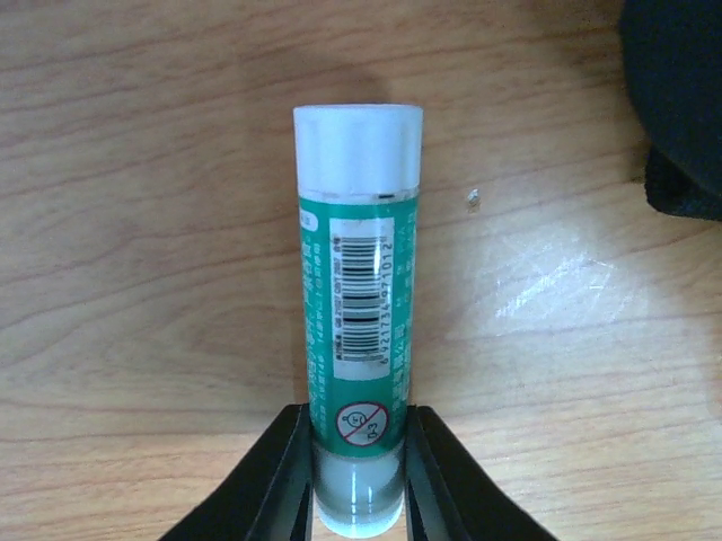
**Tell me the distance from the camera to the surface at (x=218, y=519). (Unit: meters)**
around 0.055 m

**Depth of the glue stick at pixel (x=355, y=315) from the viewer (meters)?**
around 0.072 m

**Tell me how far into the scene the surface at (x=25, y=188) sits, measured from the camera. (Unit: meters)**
around 0.081 m

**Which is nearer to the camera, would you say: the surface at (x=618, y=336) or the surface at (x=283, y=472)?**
the surface at (x=283, y=472)

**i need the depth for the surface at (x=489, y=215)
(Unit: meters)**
around 0.084 m

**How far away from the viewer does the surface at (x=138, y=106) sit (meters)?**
around 0.076 m

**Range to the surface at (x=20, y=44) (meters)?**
around 0.072 m

